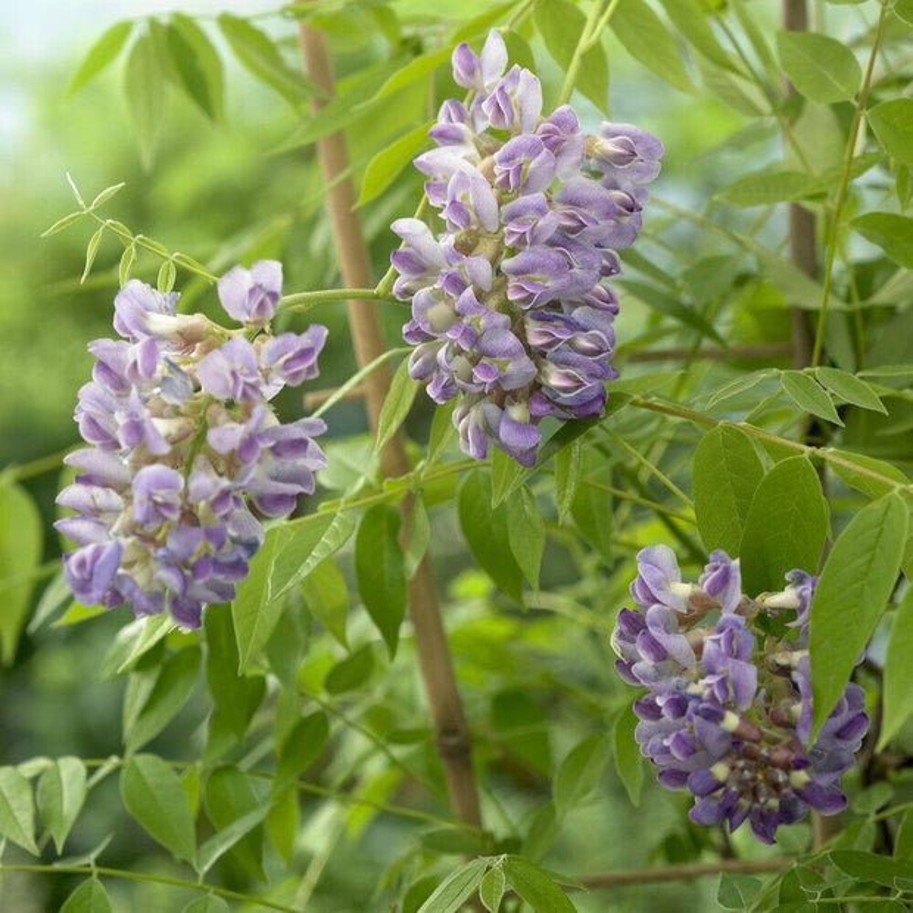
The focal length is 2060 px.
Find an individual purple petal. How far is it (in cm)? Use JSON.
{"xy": [252, 292], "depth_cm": 52.9}
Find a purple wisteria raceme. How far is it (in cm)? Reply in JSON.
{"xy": [517, 255], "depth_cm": 53.5}
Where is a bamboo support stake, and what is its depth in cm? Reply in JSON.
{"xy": [393, 452], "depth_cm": 77.6}
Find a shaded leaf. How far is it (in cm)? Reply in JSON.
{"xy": [853, 597], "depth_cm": 51.0}
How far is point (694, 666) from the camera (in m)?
0.54
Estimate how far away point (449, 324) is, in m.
0.54
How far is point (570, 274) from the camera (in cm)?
53.7
